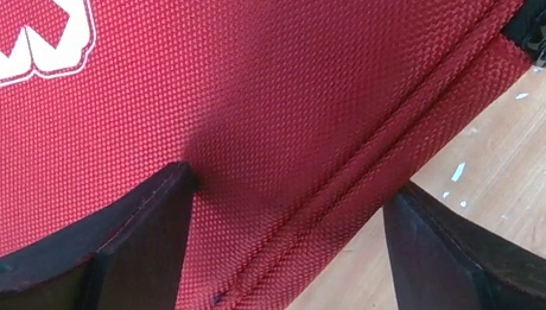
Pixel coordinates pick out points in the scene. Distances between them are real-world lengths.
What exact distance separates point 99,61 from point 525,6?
11.0cm

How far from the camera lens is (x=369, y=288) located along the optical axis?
0.235 meters

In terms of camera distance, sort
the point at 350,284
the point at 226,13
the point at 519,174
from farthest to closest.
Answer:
the point at 350,284, the point at 519,174, the point at 226,13

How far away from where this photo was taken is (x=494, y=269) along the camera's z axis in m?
0.077

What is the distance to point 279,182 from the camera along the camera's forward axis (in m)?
0.133

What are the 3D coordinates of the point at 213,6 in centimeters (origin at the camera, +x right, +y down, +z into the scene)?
(-1.5, -3.7, 12.6)

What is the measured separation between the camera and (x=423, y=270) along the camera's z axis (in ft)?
0.335

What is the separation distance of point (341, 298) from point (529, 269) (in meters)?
0.173

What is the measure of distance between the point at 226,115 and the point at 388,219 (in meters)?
0.051

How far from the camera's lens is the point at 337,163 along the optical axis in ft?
0.407

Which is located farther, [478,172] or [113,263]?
[478,172]

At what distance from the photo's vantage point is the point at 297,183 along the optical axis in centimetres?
13.1

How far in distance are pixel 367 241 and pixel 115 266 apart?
160 mm

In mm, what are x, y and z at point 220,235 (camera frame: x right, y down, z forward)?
(-15, 22, 147)

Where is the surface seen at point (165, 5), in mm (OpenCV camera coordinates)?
(-28, -39, 131)

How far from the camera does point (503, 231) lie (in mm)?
200

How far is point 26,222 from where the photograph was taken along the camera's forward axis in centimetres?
17.7

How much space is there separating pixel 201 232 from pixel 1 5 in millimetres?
91

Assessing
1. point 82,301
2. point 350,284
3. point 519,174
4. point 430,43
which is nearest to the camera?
point 82,301

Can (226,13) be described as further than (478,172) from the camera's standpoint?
No

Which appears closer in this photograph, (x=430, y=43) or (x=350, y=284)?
(x=430, y=43)

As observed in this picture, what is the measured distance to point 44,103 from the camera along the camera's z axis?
158 mm
